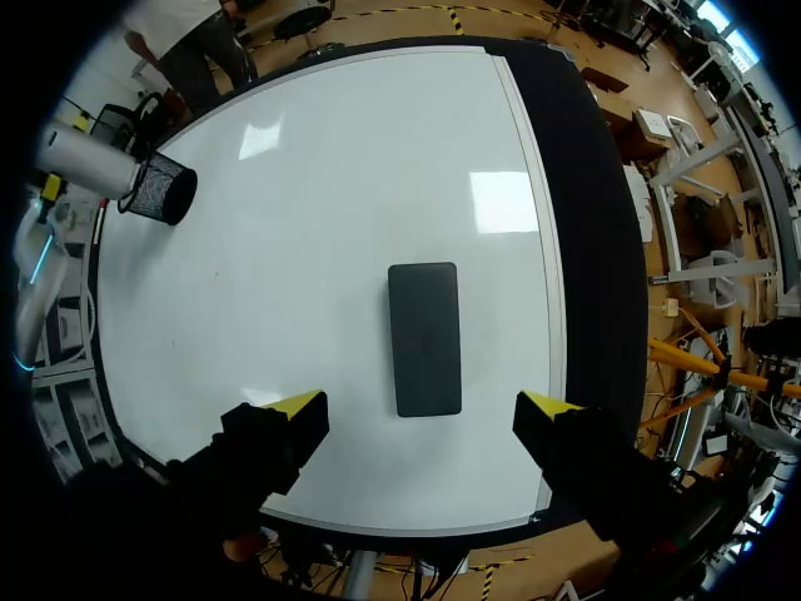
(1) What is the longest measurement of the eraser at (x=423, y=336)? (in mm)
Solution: 108 mm
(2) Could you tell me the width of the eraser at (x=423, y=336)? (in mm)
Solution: 47 mm
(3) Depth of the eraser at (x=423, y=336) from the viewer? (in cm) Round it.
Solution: 18 cm
